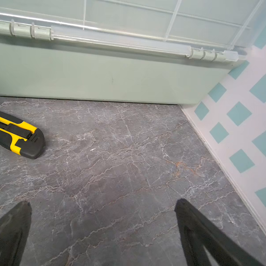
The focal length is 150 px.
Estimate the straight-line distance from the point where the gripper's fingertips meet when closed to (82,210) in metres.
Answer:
0.08

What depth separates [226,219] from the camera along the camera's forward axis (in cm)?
21.3

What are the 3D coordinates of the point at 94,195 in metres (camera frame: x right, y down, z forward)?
(-0.046, 0.068, 0.170)

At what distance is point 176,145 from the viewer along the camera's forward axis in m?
0.27

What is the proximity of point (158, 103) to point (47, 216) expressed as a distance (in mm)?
263

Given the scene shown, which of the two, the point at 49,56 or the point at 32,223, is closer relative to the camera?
the point at 32,223

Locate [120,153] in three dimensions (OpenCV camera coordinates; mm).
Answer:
(-20, 27, 217)

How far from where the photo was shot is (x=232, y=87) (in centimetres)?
31.4

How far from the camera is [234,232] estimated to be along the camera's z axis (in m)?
0.21

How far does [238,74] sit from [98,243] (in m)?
0.33

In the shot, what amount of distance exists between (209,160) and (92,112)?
0.671ft

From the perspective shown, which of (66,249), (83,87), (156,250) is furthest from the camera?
(83,87)

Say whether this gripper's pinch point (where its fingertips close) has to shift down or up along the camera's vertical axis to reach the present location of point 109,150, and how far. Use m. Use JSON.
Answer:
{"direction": "up", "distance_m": 0.025}

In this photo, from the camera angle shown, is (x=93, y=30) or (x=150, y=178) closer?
(x=93, y=30)

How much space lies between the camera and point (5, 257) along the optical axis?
0.06 metres

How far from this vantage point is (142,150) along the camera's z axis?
9.26 inches

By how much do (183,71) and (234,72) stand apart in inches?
4.31

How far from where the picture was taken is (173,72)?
0.26m

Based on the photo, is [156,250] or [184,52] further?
[184,52]

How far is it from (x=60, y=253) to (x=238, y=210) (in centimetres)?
22.4

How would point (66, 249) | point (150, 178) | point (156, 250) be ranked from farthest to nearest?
1. point (150, 178)
2. point (156, 250)
3. point (66, 249)

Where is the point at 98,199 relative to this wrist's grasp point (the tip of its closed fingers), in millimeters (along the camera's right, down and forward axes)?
(-21, 23, 74)

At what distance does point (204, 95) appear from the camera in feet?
1.12

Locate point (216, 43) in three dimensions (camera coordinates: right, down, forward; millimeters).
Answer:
(124, -129, 257)

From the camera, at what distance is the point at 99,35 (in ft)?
0.57

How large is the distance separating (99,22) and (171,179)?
0.21 meters

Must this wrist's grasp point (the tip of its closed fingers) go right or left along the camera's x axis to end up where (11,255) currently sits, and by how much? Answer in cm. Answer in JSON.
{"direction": "left", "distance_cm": 4.5}
